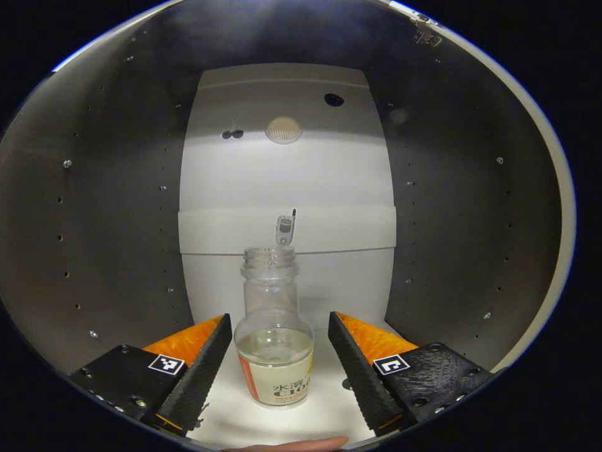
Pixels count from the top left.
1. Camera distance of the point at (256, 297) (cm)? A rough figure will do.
13 cm
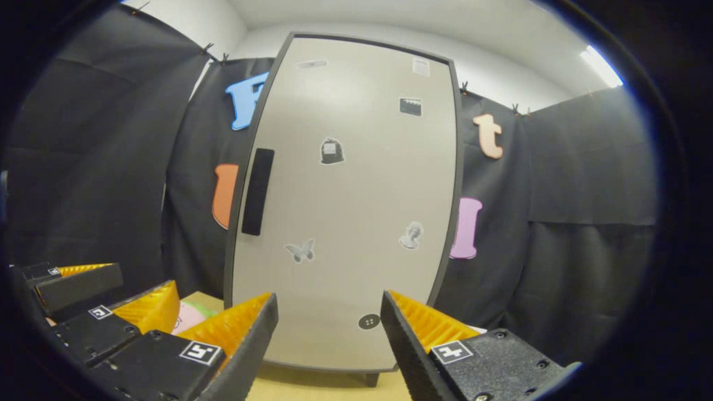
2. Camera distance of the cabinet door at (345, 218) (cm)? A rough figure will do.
33 cm
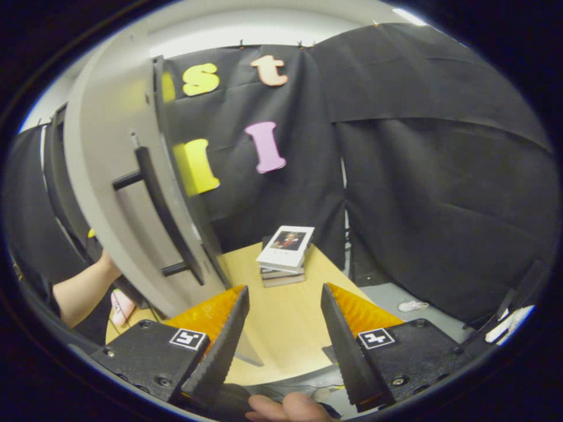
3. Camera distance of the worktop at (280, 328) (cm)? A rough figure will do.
49 cm
